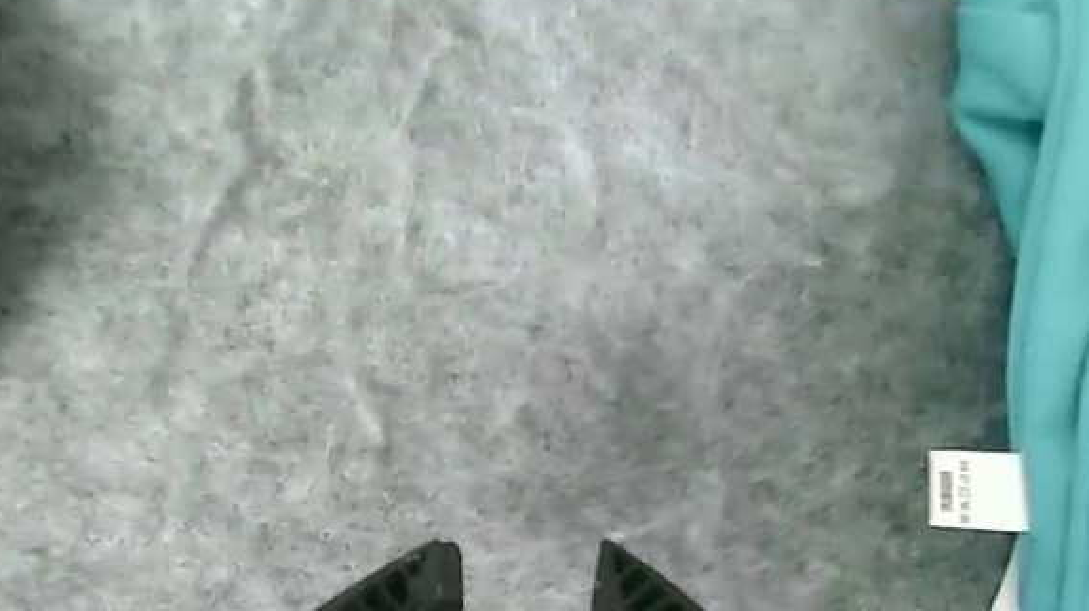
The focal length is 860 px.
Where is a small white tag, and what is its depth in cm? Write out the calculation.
Position in the image: (975, 486)
Edge pixels: (979, 452), (979, 530)
Span in the image = 530 - 452 = 78 px
True span ≈ 1.3 cm
Distance from the camera = focal length × true span / span in the image = 860 × 1.3 / 78 = 14.3 cm
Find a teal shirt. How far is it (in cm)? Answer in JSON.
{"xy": [1034, 29], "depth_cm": 12.7}
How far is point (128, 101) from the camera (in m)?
0.141
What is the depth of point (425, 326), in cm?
15.0
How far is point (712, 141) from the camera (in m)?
0.146
